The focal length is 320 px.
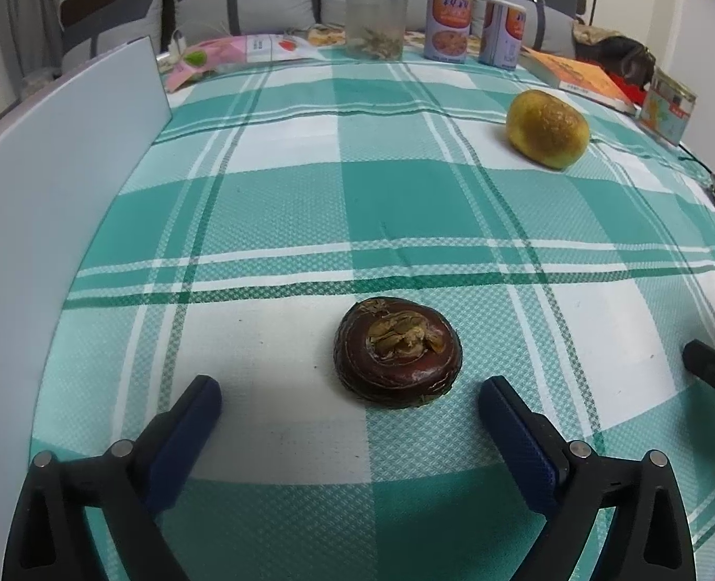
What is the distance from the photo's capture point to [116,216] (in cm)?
17.1

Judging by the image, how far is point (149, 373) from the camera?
11.1 centimetres

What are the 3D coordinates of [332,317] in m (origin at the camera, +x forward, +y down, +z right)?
(0.129, 0.011, -0.010)

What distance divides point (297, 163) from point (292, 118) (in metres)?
0.075

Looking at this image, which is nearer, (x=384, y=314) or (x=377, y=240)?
(x=384, y=314)

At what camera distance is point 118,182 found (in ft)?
0.610

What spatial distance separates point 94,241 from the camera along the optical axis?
0.158 metres

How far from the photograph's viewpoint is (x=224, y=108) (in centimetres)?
26.1

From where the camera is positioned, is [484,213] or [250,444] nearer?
[250,444]

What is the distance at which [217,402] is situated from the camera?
0.103 metres

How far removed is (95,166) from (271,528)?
9.20 inches

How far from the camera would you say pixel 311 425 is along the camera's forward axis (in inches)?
4.07

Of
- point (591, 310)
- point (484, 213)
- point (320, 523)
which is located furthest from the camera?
point (484, 213)

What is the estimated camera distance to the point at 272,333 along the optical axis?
12.4 cm

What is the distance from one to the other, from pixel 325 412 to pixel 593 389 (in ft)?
0.372

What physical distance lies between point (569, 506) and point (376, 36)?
487mm

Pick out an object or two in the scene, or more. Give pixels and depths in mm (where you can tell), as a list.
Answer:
- pear (548, 129): 176 mm
- green plaid cloth (298, 206): 168 mm
- dark brown water chestnut (398, 353)
- white board (26, 238)

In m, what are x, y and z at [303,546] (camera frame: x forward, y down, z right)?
(0.078, 0.082, -0.016)
